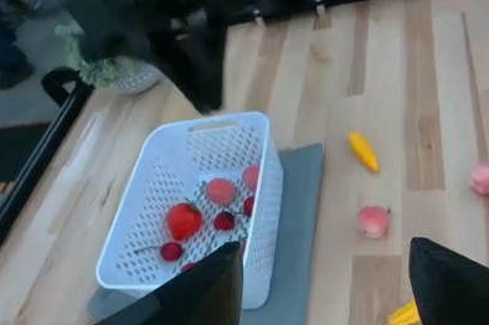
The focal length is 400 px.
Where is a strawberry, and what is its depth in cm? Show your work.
Location: (185, 218)
Edge pixels: (176, 204), (192, 235)
Span in the image = √((192 - 176)² + (235 - 204)²) = 35 px
True span ≈ 3.9 cm
Depth = focal length · true span / span in the image = 400 · 3.9 / 35 = 44.6 cm
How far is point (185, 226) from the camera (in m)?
0.441
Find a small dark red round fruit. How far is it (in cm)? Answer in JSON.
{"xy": [171, 251], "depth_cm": 43.5}
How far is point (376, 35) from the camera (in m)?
0.579
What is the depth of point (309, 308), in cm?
37.8
